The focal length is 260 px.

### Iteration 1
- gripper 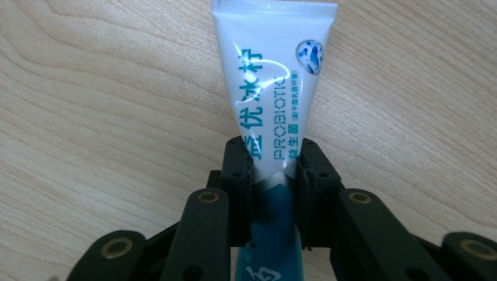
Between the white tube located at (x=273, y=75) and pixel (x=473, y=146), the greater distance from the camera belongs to pixel (x=473, y=146).
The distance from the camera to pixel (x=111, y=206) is 12.0 cm.
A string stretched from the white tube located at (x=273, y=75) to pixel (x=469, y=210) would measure 11.3 cm.

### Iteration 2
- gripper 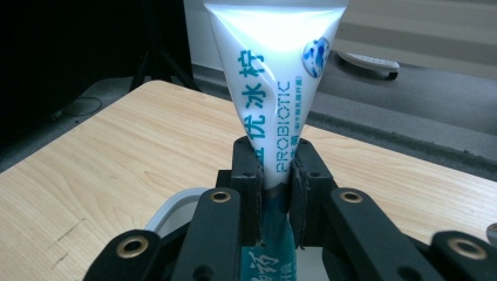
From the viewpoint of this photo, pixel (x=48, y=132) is 132.6 cm away.
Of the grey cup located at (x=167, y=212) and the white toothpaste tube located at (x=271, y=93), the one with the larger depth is the grey cup.
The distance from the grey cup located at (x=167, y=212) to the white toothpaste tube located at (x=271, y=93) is 10.6 cm.

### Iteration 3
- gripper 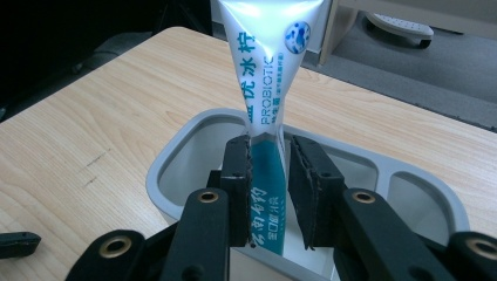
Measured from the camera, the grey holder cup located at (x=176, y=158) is 15.2 cm away.
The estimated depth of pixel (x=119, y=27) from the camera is 140.8 cm.
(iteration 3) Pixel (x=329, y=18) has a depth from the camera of 126.1 cm.
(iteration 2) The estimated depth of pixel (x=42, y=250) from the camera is 24.7 cm.
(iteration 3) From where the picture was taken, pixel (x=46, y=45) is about 116.8 cm away.
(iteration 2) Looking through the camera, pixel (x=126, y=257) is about 5.4 cm away.
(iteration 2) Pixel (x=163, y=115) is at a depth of 40.4 cm.
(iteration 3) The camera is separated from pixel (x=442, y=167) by 26.7 cm.
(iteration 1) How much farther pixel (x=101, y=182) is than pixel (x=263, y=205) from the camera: 3.3 cm.
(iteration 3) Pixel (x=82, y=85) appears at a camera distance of 36.3 cm.
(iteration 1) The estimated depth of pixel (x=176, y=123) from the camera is 11.4 cm.
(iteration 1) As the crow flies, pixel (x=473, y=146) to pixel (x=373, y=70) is 5.6 cm.
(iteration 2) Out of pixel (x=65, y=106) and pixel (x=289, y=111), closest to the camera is pixel (x=289, y=111).
